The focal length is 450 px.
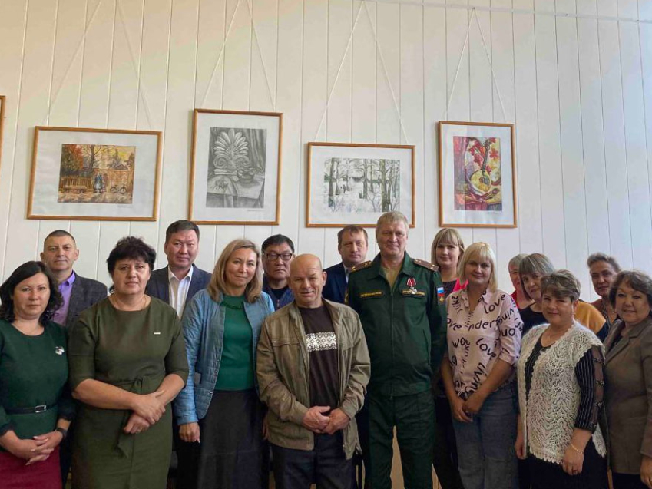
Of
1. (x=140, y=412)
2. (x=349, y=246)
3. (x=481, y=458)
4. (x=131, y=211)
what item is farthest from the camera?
(x=131, y=211)

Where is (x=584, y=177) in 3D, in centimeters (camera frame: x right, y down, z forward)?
(209, -54, 365)

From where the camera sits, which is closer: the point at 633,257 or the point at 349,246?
the point at 349,246

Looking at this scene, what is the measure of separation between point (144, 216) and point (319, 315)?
6.19 ft

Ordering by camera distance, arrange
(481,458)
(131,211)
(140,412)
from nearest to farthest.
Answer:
(140,412), (481,458), (131,211)

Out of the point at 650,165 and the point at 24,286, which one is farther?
the point at 650,165

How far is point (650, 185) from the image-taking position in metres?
3.70

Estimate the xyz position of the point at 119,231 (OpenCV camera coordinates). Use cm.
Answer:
(-146, -9, 320)

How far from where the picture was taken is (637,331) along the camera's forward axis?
174cm

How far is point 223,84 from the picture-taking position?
11.1ft

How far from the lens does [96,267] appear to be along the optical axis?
317 cm

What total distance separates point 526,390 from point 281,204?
2.09m

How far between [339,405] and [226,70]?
2649mm

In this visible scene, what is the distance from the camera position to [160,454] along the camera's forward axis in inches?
68.1

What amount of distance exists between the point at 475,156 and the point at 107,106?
280 centimetres

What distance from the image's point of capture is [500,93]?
3646mm

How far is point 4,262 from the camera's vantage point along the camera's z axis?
10.2 feet

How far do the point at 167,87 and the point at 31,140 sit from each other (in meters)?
1.02

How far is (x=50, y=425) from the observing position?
65.9 inches

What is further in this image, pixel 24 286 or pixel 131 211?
pixel 131 211

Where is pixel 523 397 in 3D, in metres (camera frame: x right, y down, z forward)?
(0.79, 0.62, 1.82)

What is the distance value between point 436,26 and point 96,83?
8.72ft

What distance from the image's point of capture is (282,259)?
2.45 m
